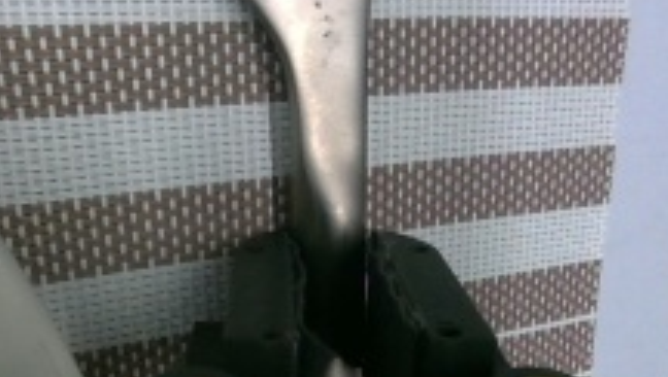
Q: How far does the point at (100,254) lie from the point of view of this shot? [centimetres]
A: approximately 9.1 centimetres
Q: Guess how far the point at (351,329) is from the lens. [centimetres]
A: approximately 9.3 centimetres
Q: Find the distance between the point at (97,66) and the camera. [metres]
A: approximately 0.087 metres
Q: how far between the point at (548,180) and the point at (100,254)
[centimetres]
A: approximately 8.1 centimetres
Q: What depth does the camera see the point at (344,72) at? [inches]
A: approximately 3.3 inches
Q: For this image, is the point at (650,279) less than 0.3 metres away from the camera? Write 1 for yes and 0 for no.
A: 1
